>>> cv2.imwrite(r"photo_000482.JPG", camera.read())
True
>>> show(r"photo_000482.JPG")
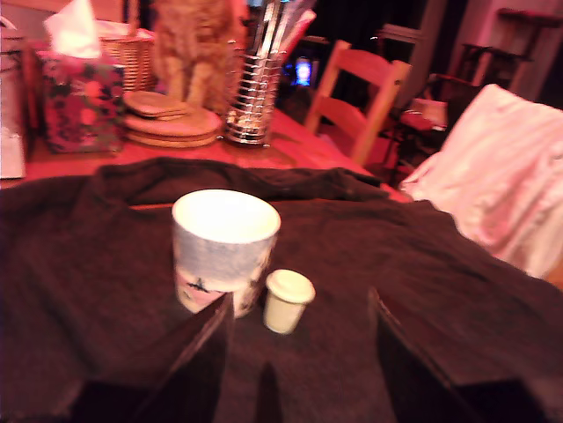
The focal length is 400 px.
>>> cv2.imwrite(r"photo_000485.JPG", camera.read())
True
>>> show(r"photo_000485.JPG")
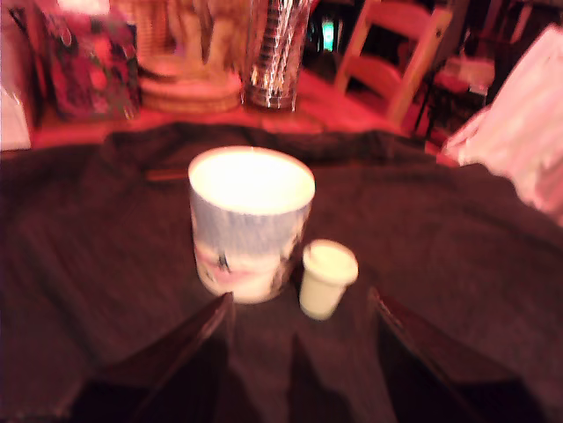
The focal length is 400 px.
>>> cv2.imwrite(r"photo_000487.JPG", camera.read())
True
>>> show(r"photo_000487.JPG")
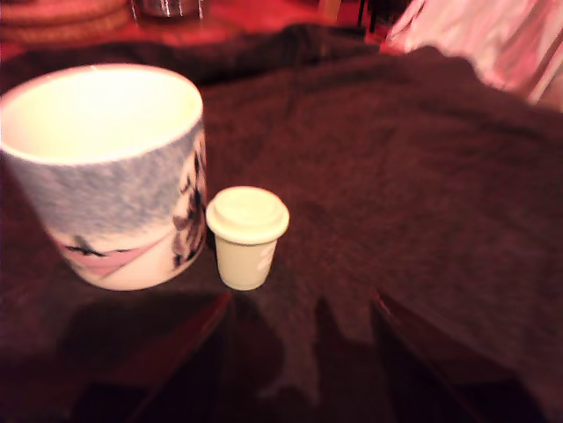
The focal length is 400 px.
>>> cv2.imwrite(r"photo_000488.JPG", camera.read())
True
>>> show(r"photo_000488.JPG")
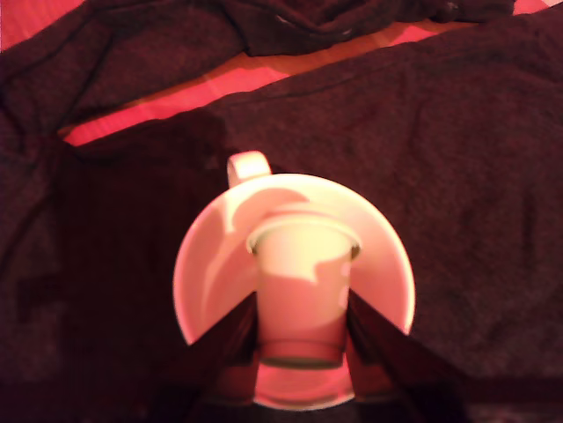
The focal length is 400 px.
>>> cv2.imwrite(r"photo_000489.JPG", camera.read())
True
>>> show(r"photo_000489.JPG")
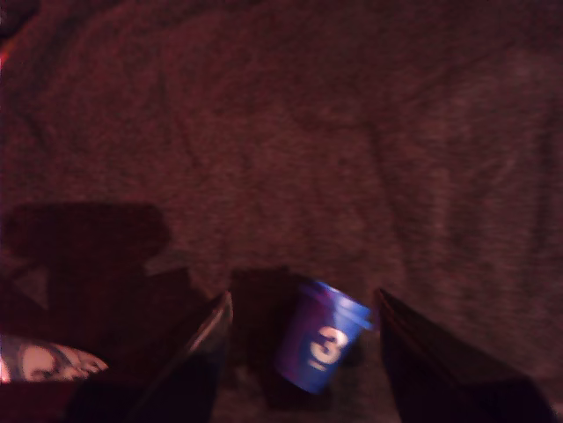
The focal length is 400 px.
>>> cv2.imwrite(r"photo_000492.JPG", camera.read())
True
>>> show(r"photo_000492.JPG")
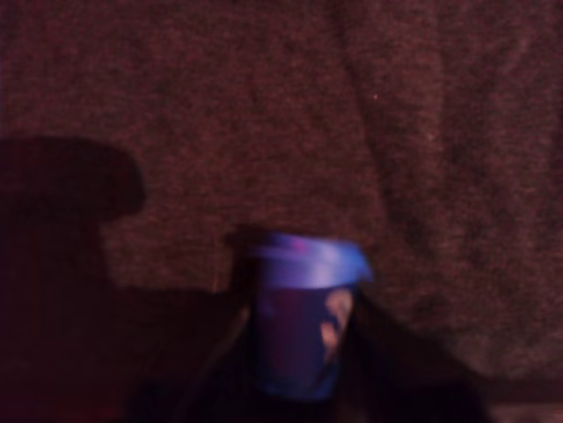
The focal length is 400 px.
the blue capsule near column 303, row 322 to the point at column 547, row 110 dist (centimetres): 11.5
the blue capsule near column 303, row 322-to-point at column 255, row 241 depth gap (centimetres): 2.9
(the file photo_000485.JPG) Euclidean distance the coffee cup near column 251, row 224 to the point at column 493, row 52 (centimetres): 290.4
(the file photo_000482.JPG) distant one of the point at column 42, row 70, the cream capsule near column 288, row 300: point at column 42, row 70
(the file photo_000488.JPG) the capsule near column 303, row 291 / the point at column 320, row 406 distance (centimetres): 3.9
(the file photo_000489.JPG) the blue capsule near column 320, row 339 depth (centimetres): 16.6
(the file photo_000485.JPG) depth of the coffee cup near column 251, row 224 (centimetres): 23.3
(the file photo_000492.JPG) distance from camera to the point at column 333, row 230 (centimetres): 13.5
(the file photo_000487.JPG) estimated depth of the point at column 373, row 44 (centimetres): 41.7
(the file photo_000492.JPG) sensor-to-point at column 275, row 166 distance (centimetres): 14.0
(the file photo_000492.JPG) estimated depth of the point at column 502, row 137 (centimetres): 13.9
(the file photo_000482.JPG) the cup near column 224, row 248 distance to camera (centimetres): 28.3
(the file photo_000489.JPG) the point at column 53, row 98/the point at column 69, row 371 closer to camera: point at column 69, row 371
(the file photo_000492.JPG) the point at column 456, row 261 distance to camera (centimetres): 13.2
